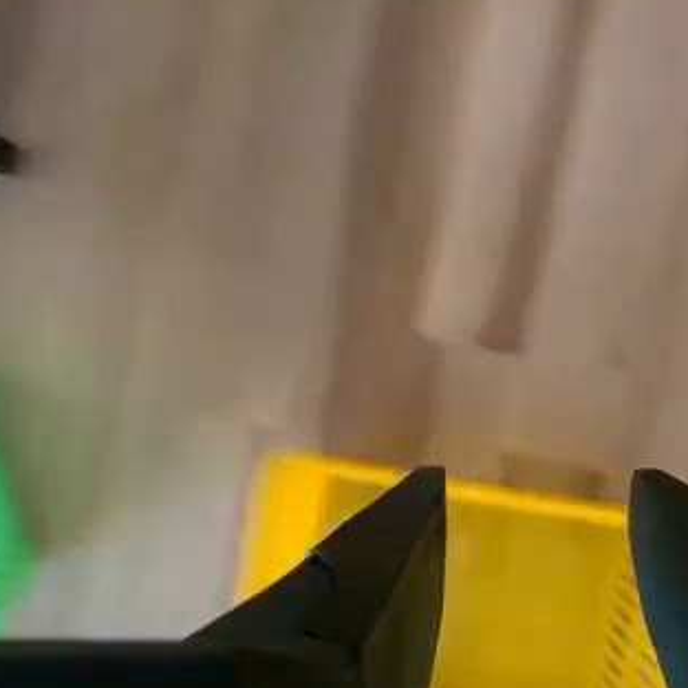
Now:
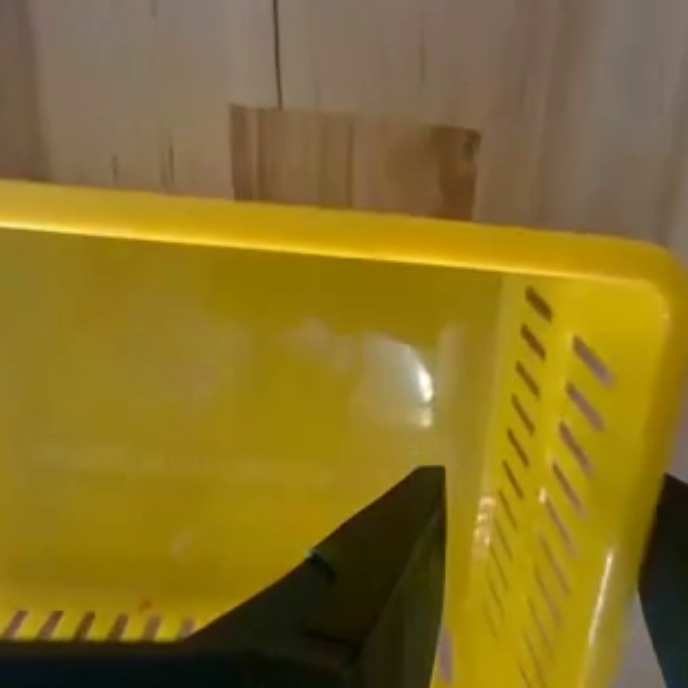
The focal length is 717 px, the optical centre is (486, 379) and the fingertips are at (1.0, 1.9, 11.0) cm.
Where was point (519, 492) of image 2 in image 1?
[618, 674]
